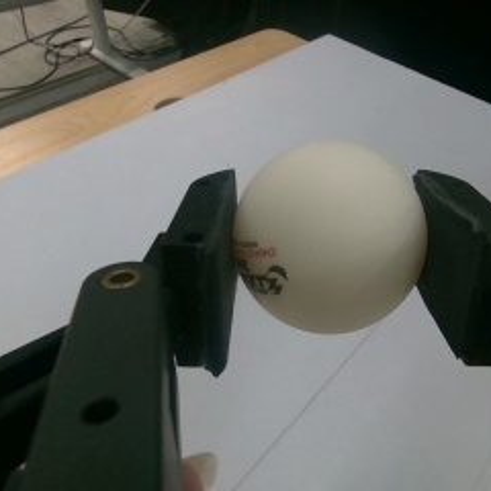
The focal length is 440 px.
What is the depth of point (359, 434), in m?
0.239
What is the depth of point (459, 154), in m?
0.443
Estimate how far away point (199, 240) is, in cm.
8.5
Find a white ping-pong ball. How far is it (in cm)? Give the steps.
Location: (330, 219)
Endpoints: (330, 142), (330, 332)
Size in pixels = 332 − 142 = 190 px
True size ≈ 4.5 cm
Distance = focal length × true size / size in pixels = 440 × 4.5 / 190 = 10.4 cm
